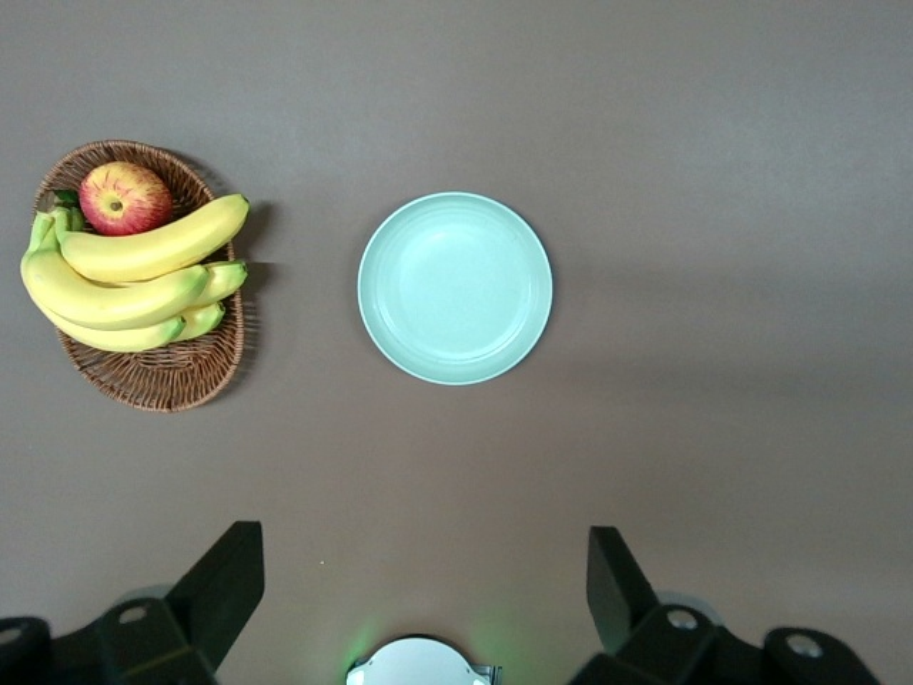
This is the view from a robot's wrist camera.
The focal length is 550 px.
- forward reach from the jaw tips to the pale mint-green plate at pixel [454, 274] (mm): 429
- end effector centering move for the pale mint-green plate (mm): right: 3 / up: 103
